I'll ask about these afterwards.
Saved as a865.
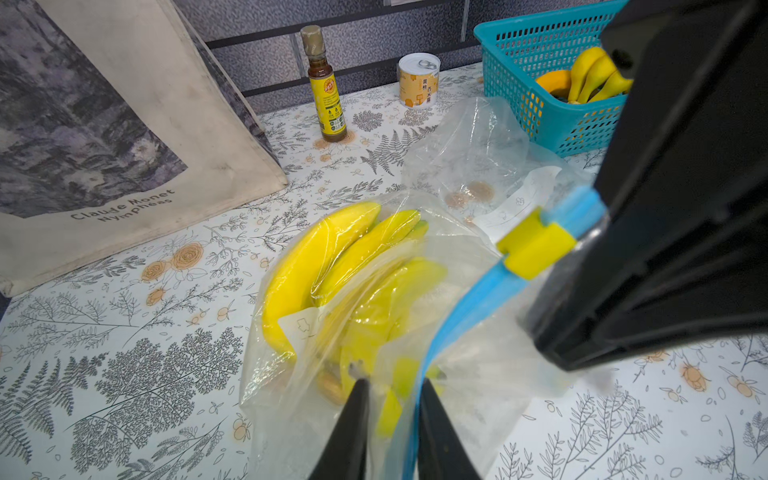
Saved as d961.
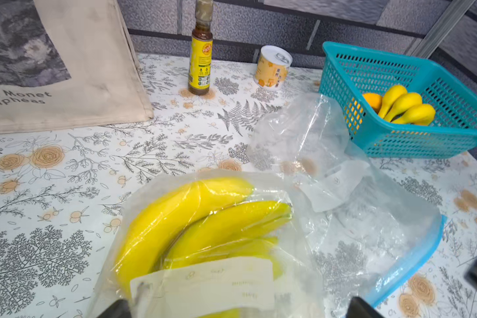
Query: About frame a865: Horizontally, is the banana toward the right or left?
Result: Right
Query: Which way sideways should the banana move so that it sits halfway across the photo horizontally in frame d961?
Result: Left
